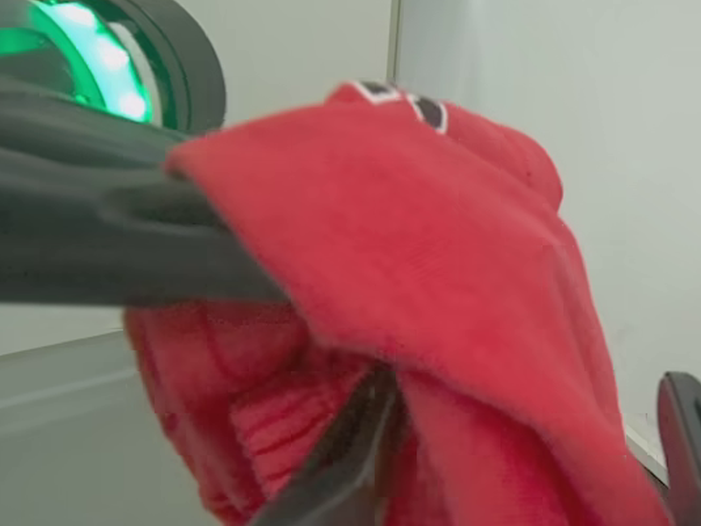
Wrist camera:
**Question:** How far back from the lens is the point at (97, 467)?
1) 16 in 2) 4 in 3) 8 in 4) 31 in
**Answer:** 4

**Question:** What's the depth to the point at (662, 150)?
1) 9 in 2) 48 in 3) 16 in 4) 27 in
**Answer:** 4

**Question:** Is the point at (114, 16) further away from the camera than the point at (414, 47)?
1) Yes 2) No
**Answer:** 2

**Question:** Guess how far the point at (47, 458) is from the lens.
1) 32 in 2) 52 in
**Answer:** 1

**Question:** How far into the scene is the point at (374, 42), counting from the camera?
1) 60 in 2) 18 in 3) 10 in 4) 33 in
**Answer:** 4

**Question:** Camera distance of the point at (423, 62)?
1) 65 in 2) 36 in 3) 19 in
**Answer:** 2

